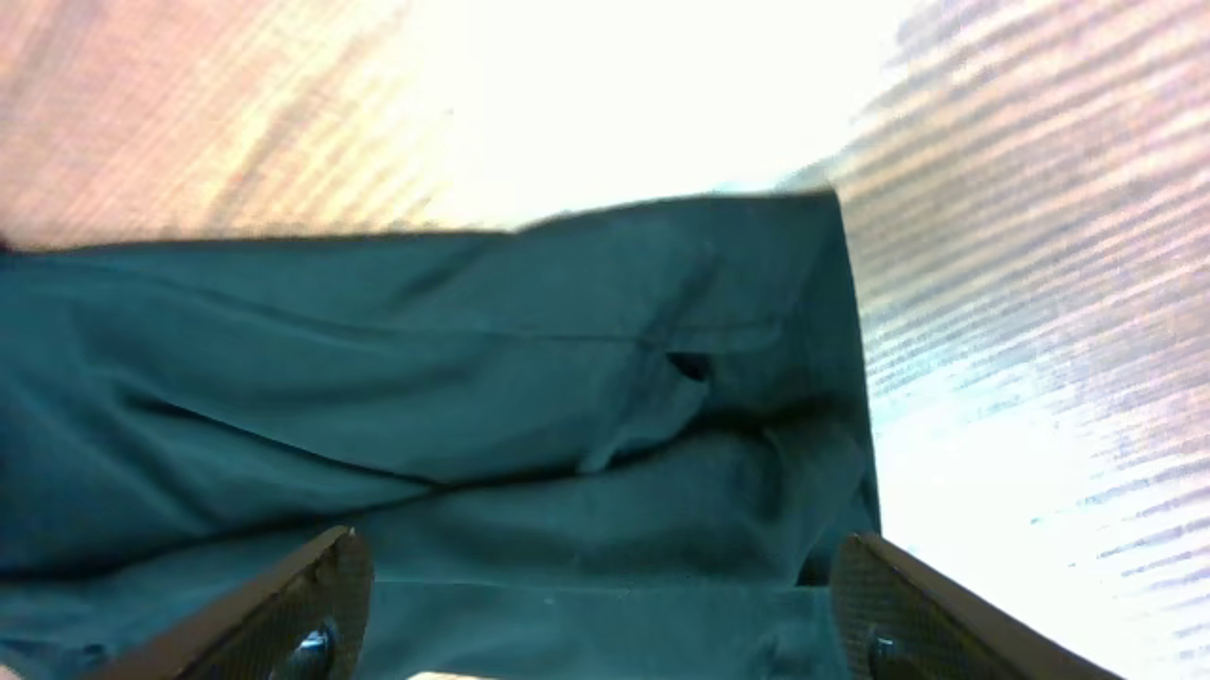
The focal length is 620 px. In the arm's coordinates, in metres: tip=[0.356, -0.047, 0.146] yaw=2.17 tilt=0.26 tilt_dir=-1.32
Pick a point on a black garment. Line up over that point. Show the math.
Black garment: pixel (556, 399)
Going straight down, the gripper lands at: (698, 298)
Error right in the image ~ -0.058 m
Error up in the image ~ -0.050 m
Image right, in the arm's axes = (cos(yaw), sin(yaw)) = (cos(2.17), sin(2.17)) = (-0.564, 0.826)
Image up, in the arm's axes = (-sin(yaw), cos(yaw)) = (-0.826, -0.564)
Move = error right * image right + error up * image up = -0.058 * (-0.564, 0.826) + (-0.050) * (-0.826, -0.564) = (0.074, -0.020) m
Goal = tip + move = (0.356, -0.047) + (0.074, -0.020) = (0.430, -0.067) m
Length of the move = sqrt(0.074**2 + (-0.020)**2) = 0.077 m
Lined up already (within 0.02 m)? 0.077 >= 0.02, so no
